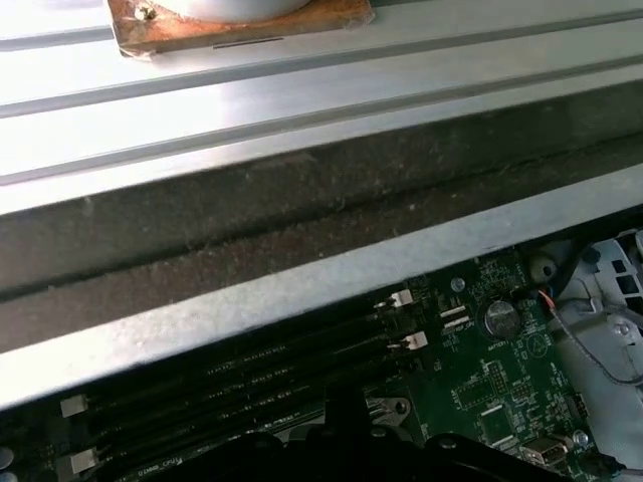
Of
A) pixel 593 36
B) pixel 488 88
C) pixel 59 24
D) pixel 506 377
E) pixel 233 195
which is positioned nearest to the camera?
pixel 233 195

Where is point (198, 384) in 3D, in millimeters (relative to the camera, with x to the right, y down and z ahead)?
(-55, 61, 175)

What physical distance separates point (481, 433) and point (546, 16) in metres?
0.301

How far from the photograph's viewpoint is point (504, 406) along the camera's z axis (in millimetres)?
202

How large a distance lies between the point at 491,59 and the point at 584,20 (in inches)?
3.89

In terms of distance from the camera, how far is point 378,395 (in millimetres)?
190

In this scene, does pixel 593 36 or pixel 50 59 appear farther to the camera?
pixel 593 36

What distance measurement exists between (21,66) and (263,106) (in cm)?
13.4

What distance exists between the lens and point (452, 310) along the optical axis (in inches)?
8.20

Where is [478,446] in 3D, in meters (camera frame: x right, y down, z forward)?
(0.041, 0.053, 0.104)

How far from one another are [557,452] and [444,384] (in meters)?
0.059

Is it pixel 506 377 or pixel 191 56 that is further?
pixel 191 56

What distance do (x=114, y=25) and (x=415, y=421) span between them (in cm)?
26.7

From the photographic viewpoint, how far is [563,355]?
0.230m

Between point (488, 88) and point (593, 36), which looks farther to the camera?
point (593, 36)

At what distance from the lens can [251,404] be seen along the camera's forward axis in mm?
177

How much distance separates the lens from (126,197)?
0.137 feet

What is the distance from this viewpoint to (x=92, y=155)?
0.700ft

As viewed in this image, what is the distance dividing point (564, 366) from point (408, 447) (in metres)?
0.153

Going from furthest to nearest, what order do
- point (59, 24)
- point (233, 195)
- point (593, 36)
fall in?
point (593, 36)
point (59, 24)
point (233, 195)

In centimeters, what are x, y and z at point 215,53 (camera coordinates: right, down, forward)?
(-6.4, -11.6, 23.9)

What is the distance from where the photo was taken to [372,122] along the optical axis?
24.9 cm

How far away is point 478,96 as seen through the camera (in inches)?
10.60
